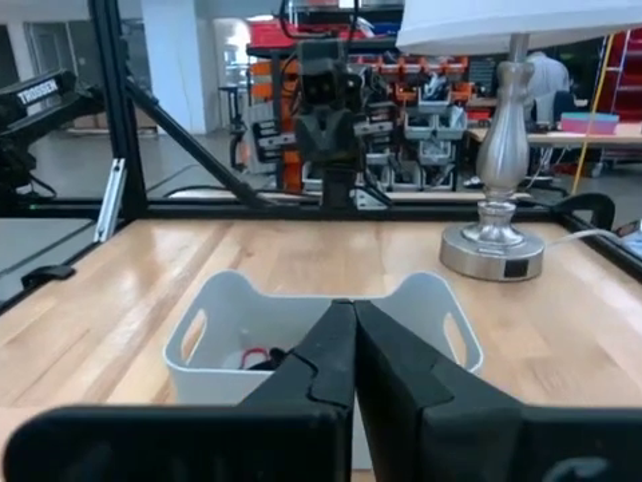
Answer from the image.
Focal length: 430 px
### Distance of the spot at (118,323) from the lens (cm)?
42 centimeters.

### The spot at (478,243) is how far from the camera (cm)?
51 centimeters.

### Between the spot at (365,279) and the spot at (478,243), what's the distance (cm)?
14 centimeters.

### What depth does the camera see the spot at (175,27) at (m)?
4.05 meters.

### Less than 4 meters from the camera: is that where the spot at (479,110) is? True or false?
True.

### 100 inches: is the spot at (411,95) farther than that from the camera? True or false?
False.

